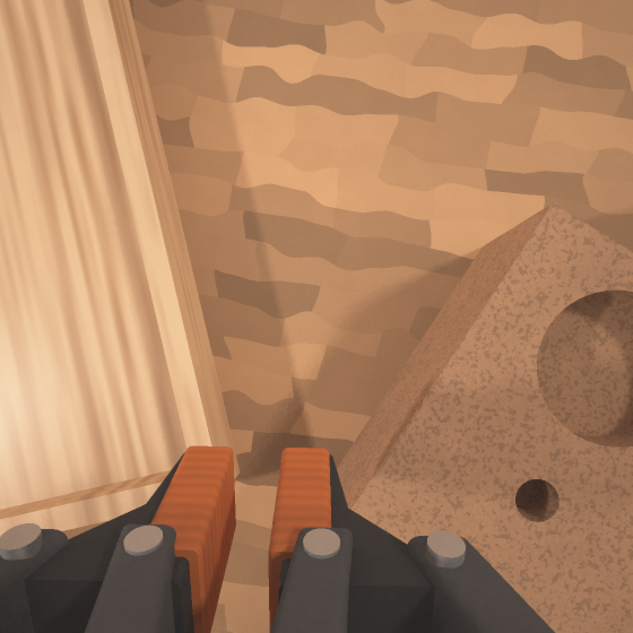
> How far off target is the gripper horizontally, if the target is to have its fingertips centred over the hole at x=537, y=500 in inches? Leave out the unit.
2
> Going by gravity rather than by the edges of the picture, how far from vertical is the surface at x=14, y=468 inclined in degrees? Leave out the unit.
90
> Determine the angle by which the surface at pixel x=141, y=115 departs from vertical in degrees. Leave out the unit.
0
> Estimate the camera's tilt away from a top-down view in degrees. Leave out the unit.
4
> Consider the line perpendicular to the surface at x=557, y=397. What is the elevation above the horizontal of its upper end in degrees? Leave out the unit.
90
